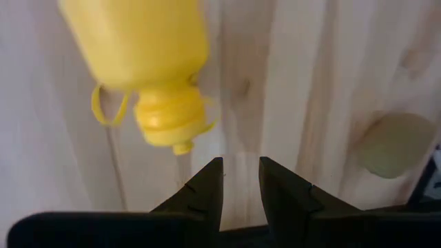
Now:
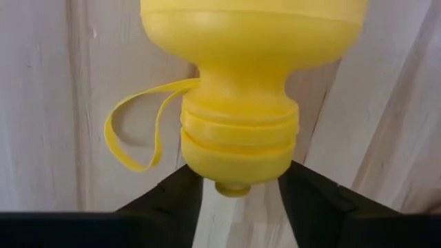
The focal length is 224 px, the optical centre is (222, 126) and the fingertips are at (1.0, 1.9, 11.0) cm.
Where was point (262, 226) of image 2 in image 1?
[241, 155]
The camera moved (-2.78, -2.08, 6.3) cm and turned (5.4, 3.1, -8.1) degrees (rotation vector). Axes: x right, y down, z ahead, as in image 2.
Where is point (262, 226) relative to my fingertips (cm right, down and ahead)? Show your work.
In image 1: (241, 155)
Lens distortion: small
Corrected for the turn = (241, 155) rotated by (-5.4, -3.1, 8.1) degrees = (223, 178)
Disparity in y = 178 - 226 = -48 px
Pixels from centre = 178 - 126 = 52 px
Depth = (focal length × move down - pixels from centre × move ahead) / disparity = (224 × (-2.08) - 52 × 6.3) / (-48) = (-465.92 - 327.6) / (-48) = -793.52 / (-48) = 16.5 cm
Right of the camera = (x - centre x) × depth / focal length = (262 - 222) × 16.5 / 224 = 2.9 cm
Down from the camera = (y - centre y) × depth / focal length = (226 - 126) × 16.5 / 224 = 7.4 cm
From the fingertips = (right, down, depth) - fingertips = (2.9, 7.4, 16.5) - (1.0, 1.9, 11.0) = (1.9, 5.5, 5.5) cm
Would the fingertips close on that exact spot? no
